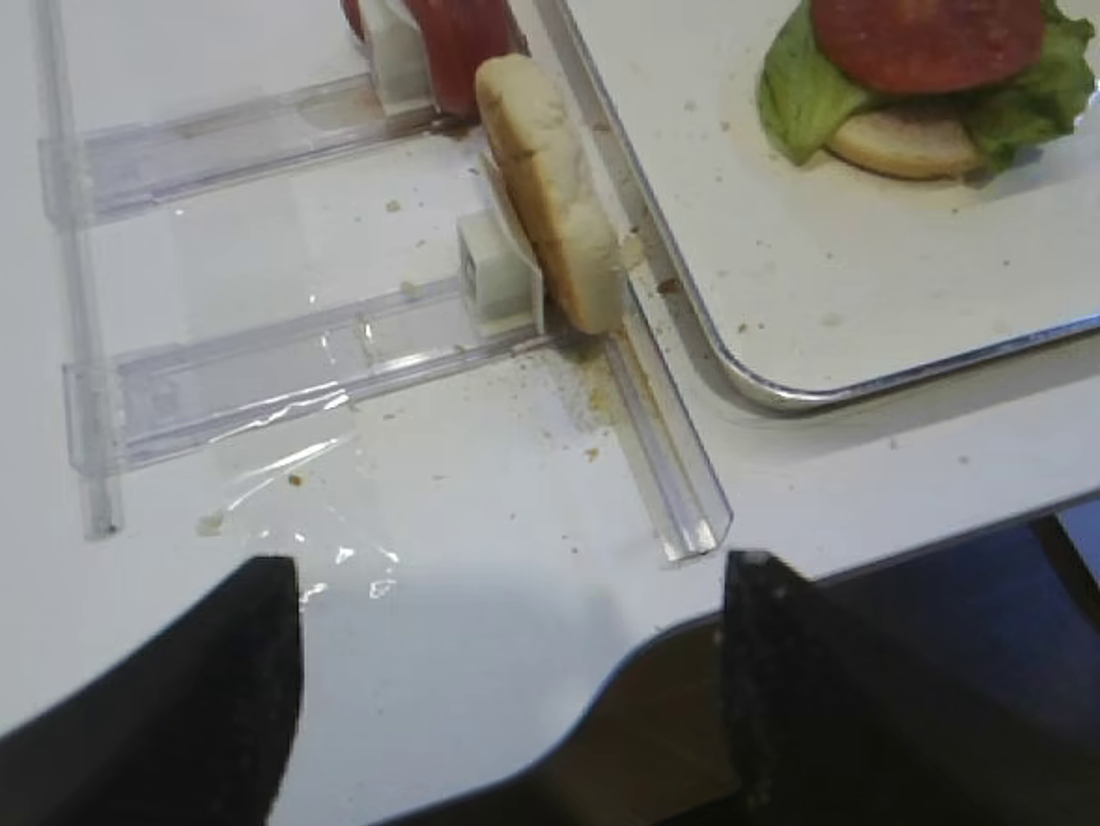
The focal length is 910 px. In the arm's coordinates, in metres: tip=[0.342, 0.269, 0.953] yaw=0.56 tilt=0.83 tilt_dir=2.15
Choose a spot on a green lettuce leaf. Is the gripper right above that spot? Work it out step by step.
Green lettuce leaf: pixel (807, 94)
Going straight down, the gripper lands at: (514, 741)
Offset right in the picture ≈ 0.107 m
Offset up in the picture ≈ 0.214 m
Picture right, in the arm's axes = (cos(yaw), sin(yaw)) = (cos(0.56), sin(0.56)) = (0.847, 0.531)
Picture up, in the arm's axes = (-sin(yaw), cos(yaw)) = (-0.531, 0.847)
Move = offset right · picture right + offset up · picture up = 0.107 · (0.847, 0.531) + 0.214 · (-0.531, 0.847) = (-0.023, 0.238) m
Goal = tip + move = (0.342, 0.269) + (-0.023, 0.238) = (0.319, 0.507) m
Length of the move = √((-0.023)² + 0.238²) = 0.239 m
Lined up (within 0.02 m)? 0.239 ≥ 0.02, so no
